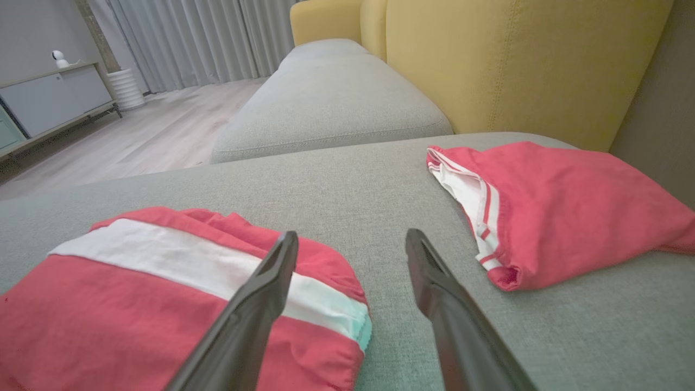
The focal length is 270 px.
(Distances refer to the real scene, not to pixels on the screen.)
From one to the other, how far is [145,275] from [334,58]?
1335 mm

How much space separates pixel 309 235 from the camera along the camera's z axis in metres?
0.23

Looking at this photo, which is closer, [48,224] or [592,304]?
[592,304]

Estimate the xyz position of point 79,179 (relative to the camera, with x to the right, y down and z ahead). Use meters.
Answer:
(-1.444, -0.205, 1.384)

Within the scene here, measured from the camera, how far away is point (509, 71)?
0.45m

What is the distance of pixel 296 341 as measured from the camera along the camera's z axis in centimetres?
14.1

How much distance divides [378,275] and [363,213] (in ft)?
0.24

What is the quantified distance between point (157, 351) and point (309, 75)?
0.99m

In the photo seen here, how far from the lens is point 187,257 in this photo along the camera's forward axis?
0.16 m

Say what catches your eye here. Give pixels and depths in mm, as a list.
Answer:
- mustard-yellow padded backrest (516,60): 440 mm

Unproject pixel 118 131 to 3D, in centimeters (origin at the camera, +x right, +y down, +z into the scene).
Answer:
(-182.0, -68.0, 205.9)

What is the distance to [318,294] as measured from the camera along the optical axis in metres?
0.14

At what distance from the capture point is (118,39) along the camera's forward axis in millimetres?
2841

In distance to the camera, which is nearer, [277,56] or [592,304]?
[592,304]

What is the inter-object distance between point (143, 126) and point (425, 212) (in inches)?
102.31

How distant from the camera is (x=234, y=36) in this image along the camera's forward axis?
9.882 ft

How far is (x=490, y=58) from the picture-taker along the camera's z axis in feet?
1.53

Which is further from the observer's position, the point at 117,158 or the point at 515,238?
the point at 117,158
